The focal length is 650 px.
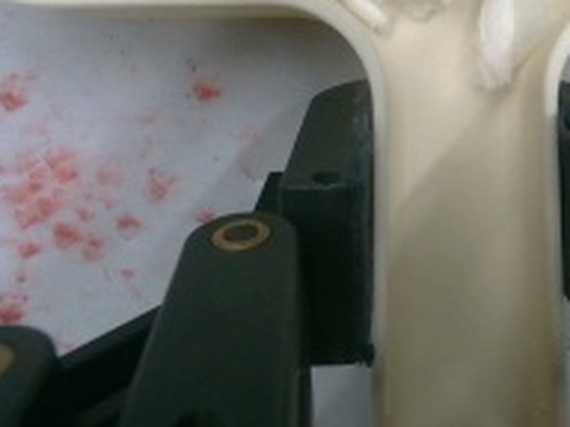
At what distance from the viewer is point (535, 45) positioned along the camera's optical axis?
0.300 feet

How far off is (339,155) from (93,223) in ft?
0.19

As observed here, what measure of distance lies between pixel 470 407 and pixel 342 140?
0.05 m

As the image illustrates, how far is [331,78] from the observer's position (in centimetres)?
10.2

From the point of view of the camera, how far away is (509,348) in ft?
0.32

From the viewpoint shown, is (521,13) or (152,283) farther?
(152,283)

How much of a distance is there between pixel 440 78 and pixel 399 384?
0.05 meters

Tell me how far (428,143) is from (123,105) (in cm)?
5.3

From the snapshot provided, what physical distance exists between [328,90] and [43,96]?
0.05 meters

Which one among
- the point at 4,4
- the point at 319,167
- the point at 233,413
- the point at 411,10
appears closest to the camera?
the point at 233,413

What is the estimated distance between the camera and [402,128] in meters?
0.10

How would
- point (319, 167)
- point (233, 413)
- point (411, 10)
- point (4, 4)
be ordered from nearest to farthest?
1. point (233, 413)
2. point (319, 167)
3. point (411, 10)
4. point (4, 4)

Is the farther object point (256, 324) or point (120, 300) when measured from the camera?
point (120, 300)

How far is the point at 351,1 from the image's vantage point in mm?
97

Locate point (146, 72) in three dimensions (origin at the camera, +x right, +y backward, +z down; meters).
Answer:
(-0.022, -0.114, -0.024)

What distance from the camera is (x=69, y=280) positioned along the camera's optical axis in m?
0.12

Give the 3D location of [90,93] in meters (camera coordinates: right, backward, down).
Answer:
(-0.032, -0.116, -0.020)

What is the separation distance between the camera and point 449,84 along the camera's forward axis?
0.311 feet

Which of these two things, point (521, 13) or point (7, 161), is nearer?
point (521, 13)

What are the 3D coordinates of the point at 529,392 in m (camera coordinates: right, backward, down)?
(0.038, -0.096, 0.028)

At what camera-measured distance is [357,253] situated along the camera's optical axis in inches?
2.92

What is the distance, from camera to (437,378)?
98 mm
